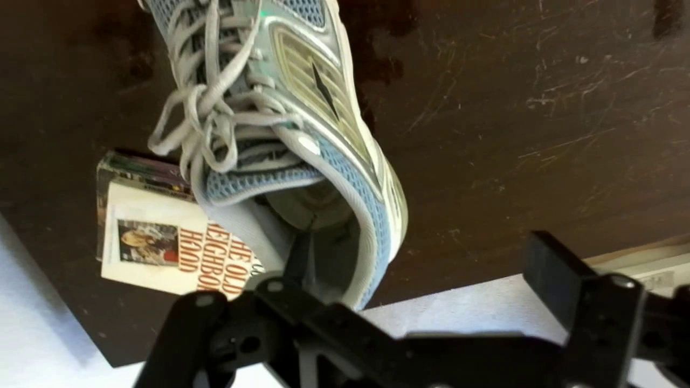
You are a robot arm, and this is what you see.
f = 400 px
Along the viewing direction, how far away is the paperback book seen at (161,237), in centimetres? It's roughly 38.8 cm from the lens.
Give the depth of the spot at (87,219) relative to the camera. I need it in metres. Looks like 0.432 m.
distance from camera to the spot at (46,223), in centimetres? The depth is 43.4 cm.
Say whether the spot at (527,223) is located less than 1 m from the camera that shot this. yep
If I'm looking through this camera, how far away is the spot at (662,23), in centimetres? The depth is 35.9 cm.
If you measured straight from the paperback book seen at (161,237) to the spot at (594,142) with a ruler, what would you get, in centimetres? Approximately 44.5 cm.
